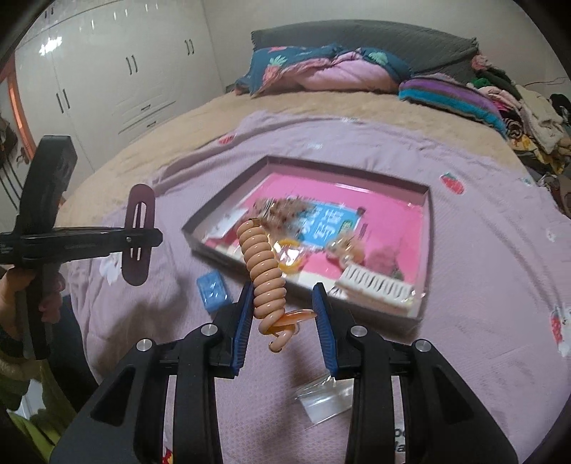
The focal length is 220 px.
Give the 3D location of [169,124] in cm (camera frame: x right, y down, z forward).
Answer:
(-71.1, -68.4, 110.5)

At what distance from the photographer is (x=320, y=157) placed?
42.9 cm

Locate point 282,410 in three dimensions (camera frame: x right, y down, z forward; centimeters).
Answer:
(-0.1, 15.7, 14.8)

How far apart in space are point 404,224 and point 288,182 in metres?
0.21

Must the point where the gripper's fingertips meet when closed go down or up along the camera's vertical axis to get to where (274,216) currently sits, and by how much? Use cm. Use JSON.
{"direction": "up", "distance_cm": 6.0}

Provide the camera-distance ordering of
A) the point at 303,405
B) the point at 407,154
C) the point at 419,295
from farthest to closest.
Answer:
the point at 407,154 > the point at 419,295 > the point at 303,405

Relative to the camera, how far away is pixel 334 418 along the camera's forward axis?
0.14 meters

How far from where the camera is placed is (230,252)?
28.7 cm

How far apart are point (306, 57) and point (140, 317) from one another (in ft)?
4.52

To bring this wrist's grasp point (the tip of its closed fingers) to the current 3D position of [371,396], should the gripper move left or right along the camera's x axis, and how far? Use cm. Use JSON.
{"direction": "right", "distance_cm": 2.2}

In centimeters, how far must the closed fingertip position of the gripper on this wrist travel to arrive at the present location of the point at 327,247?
13.5

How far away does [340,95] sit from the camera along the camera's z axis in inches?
37.65

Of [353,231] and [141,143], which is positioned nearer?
[353,231]

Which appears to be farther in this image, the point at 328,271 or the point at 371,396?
the point at 328,271

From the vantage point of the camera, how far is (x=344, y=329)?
7.9 centimetres

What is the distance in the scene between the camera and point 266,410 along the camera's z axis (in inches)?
5.90

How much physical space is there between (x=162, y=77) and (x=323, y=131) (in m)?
2.31

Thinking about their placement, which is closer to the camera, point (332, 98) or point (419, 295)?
point (419, 295)

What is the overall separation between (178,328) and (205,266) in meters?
0.09

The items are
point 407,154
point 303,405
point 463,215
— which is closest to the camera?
point 303,405

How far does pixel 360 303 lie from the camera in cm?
19.0

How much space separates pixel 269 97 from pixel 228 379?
1350 mm

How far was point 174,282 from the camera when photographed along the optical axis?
0.874ft

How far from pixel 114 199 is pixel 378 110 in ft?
3.20

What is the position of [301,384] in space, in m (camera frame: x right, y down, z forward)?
(0.016, 0.136, 0.165)

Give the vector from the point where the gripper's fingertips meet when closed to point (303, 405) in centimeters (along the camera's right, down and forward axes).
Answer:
(1.7, 11.4, 2.0)

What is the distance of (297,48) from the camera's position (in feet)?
3.45
